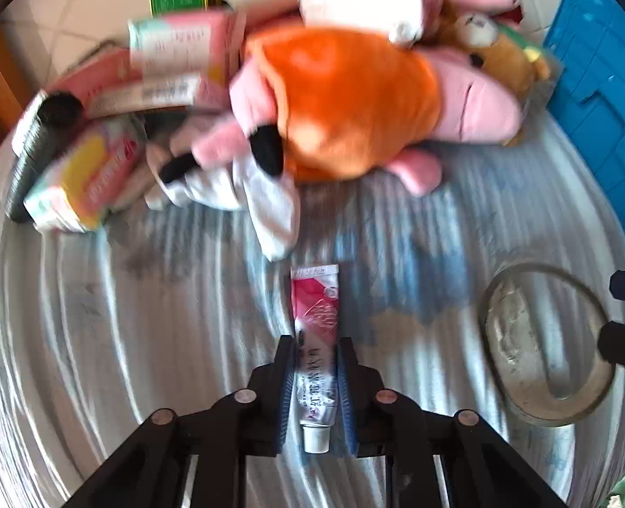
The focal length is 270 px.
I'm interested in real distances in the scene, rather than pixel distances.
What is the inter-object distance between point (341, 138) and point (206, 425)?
0.12 metres

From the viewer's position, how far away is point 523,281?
0.467ft

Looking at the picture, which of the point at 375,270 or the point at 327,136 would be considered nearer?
the point at 327,136

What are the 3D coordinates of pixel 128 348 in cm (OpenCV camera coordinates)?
(-9.9, 4.9, 11.5)

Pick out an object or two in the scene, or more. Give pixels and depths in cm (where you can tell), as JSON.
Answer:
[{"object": "orange dress", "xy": [350, 100], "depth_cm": 10.7}, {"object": "blue bin", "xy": [614, 108]}, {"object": "tube", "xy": [316, 352], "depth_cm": 11.2}, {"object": "clear tape roll", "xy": [543, 343]}]

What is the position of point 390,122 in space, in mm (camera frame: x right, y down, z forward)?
(39, -66, 122)

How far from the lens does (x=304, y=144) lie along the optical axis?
0.12 meters

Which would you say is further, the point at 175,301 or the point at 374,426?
the point at 175,301

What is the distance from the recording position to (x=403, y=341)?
126 millimetres

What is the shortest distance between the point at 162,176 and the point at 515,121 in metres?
0.22

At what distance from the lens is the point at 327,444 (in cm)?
10.2

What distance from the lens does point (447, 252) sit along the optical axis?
0.15 meters

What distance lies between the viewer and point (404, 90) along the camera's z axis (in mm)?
116

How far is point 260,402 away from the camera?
72 millimetres

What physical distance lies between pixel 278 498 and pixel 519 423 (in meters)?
0.14

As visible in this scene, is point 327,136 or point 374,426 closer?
point 374,426

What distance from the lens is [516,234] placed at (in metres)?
0.16
